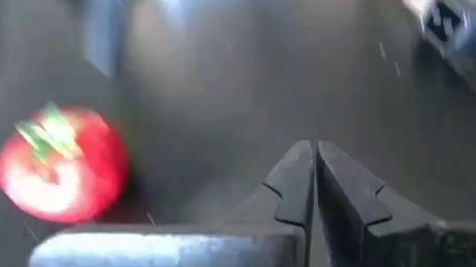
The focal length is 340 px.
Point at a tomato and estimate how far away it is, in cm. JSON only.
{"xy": [62, 158], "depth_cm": 19.8}
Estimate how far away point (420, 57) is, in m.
0.34
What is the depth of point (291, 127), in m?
0.28
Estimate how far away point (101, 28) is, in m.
0.18
